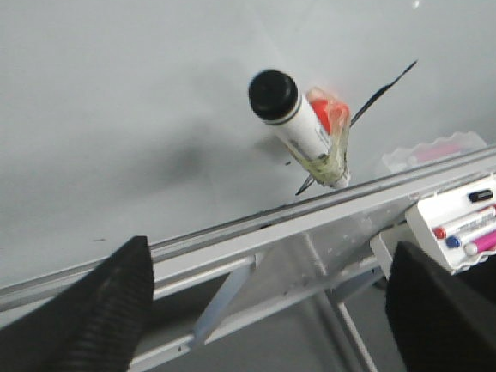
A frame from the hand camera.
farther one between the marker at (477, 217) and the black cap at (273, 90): The marker
